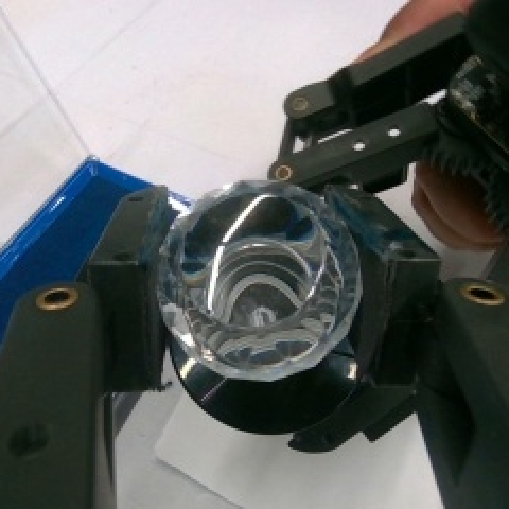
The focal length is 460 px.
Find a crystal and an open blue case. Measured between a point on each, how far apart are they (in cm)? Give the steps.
Crystal: pixel (257, 278), depth: about 9.2 cm
Open blue case: pixel (28, 264), depth: about 21.4 cm
Gap across the image: about 9.7 cm
Depth gap = 21.4 - 9.2 = 12.2 cm
Straight-line distance = sqrt(gap across the image^2 + depth gap^2) = sqrt(9.7^2 + 12.2^2) = 15.6 cm
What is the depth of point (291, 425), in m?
0.119
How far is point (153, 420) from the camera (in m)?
0.192
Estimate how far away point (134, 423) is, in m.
0.191
